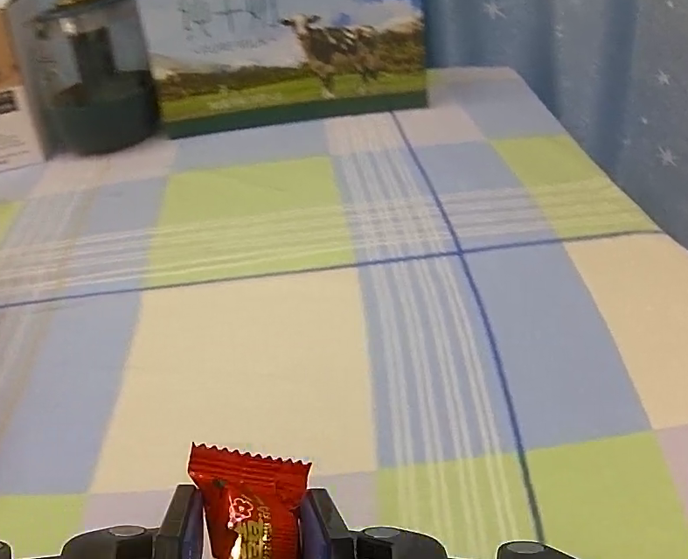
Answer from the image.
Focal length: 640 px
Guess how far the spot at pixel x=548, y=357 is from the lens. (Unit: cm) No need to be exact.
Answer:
about 36 cm
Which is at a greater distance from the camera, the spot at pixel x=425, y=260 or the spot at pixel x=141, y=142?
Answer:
the spot at pixel x=141, y=142
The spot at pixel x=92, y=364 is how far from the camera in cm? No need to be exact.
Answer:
about 38 cm
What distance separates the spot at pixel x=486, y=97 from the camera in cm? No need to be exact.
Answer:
about 68 cm
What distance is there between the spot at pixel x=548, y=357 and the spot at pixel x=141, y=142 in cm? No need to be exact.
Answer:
about 48 cm
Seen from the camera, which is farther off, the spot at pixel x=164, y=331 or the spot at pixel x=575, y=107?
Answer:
the spot at pixel x=575, y=107
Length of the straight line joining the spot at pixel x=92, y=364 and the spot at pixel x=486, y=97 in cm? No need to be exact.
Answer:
about 50 cm
